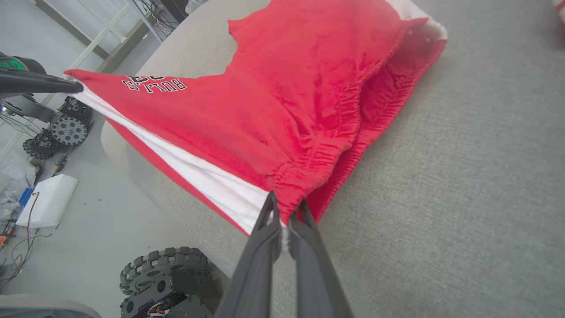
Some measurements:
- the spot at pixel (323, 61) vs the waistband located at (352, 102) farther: The spot at pixel (323, 61).
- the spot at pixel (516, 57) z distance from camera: 15 centimeters.
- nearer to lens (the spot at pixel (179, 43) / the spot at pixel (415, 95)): The spot at pixel (415, 95).
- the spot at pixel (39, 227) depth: 118 centimeters.
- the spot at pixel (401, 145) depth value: 17 centimeters.
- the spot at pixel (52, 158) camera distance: 163 centimeters.
